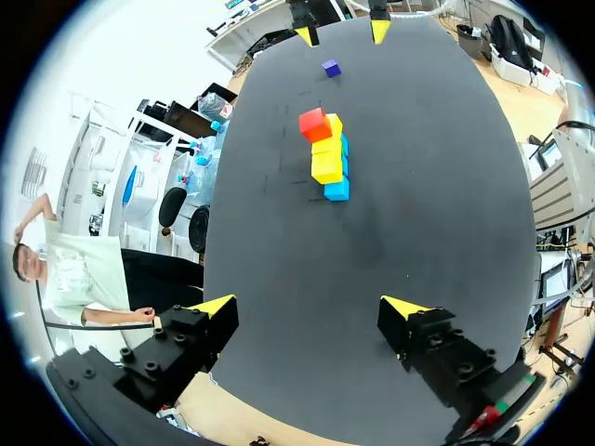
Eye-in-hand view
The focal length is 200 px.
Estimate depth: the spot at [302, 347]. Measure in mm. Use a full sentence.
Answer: As far as I can tell, the spot at [302, 347] is 293 mm from the camera.
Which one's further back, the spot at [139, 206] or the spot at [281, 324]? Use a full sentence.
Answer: In terms of distance to the camera, between the spot at [139, 206] and the spot at [281, 324] the larger belongs to the spot at [139, 206].
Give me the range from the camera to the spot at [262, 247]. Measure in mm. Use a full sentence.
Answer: As far as I can tell, the spot at [262, 247] is 361 mm from the camera.
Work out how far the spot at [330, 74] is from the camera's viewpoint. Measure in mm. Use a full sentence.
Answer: Measured from the camera, the spot at [330, 74] is 345 mm away.
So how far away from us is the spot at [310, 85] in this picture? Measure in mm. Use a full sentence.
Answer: The camera sees the spot at [310, 85] at a depth of 375 mm.
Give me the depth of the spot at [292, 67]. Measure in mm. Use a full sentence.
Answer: The spot at [292, 67] is at a depth of 423 mm.
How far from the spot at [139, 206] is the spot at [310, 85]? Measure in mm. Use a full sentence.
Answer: The estimated distance from the spot at [139, 206] to the spot at [310, 85] is 1437 mm.
